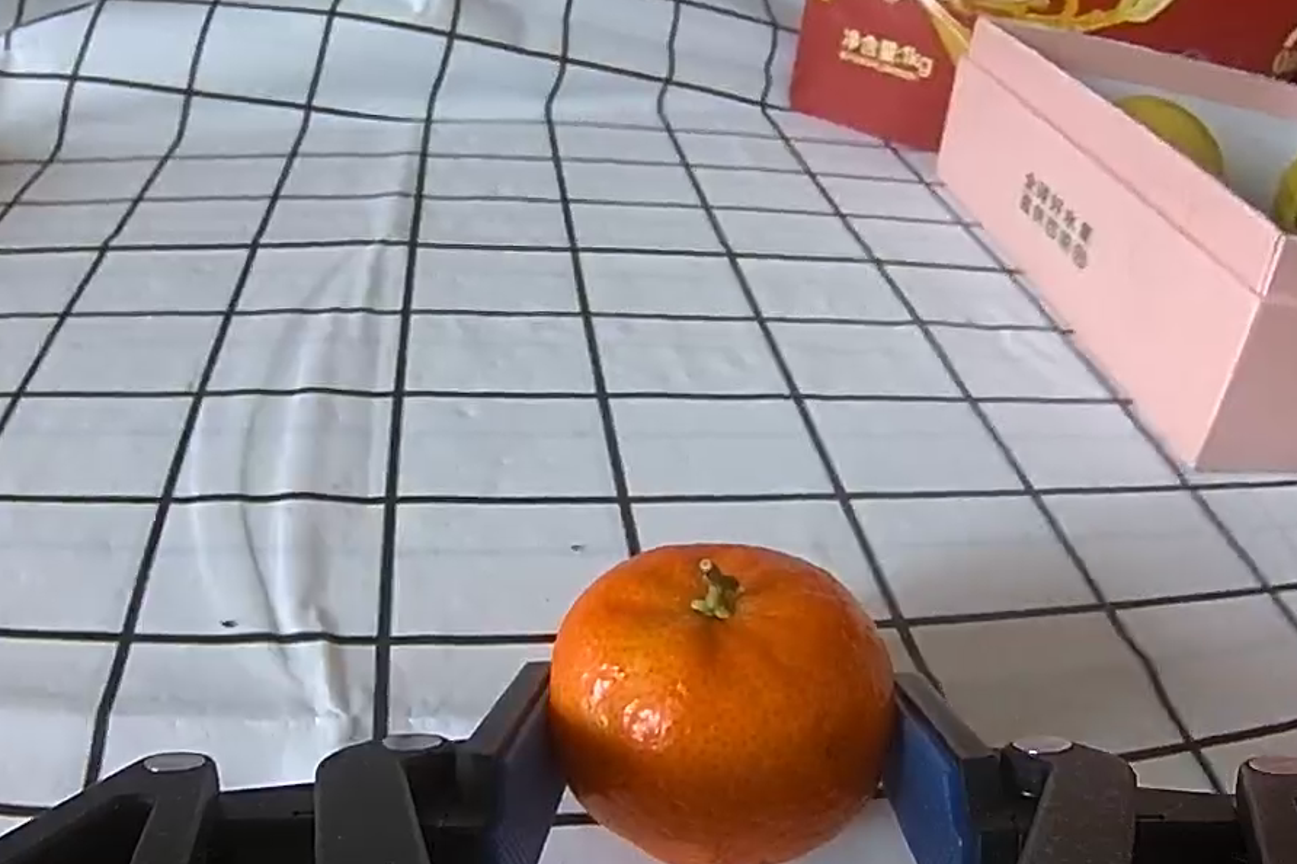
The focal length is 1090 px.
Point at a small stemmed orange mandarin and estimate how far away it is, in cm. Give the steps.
Pixel: (723, 726)
Edges: (547, 709), (896, 709)
Span in pixels = 896 − 547 = 349 px
Actual span ≈ 4.4 cm
Distance from the camera = focal length × actual span ÷ span in pixels = 1090 × 4.4 ÷ 349 = 13.7 cm
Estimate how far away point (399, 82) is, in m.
0.396
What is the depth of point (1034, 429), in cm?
27.5
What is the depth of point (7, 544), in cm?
18.4
